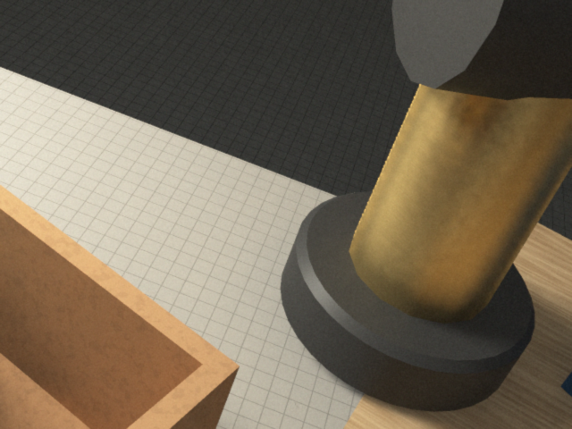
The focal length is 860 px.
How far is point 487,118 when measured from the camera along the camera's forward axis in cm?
32.6

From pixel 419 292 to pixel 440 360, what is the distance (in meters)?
0.030

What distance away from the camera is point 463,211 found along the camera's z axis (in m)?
0.350

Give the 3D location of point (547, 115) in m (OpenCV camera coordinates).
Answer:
(0.097, -0.037, 0.320)

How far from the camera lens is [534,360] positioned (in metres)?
0.441

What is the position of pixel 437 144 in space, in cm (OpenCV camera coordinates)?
(6.0, -2.8, 34.4)

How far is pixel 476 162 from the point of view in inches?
13.26

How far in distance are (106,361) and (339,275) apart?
0.410 feet

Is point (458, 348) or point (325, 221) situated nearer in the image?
point (458, 348)

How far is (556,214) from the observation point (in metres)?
2.041

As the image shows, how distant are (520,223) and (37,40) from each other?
1.800 meters

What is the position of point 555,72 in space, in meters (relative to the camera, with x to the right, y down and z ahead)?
(0.093, -0.049, 0.297)

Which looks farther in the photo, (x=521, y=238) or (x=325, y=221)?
(x=325, y=221)

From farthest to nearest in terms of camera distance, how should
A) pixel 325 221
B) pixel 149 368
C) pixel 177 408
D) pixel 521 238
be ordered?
pixel 325 221 → pixel 521 238 → pixel 149 368 → pixel 177 408

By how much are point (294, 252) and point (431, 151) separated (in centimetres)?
9.2

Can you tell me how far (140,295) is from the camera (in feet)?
0.967

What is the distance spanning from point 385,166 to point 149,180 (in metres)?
0.143

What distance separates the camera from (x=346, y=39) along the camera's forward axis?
2.436 meters

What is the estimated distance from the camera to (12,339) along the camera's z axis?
0.339 m

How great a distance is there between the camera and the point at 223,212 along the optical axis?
46.2 cm

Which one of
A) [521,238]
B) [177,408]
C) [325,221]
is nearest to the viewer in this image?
[177,408]

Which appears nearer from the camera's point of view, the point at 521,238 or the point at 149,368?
the point at 149,368

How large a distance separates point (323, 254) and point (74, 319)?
13.3cm
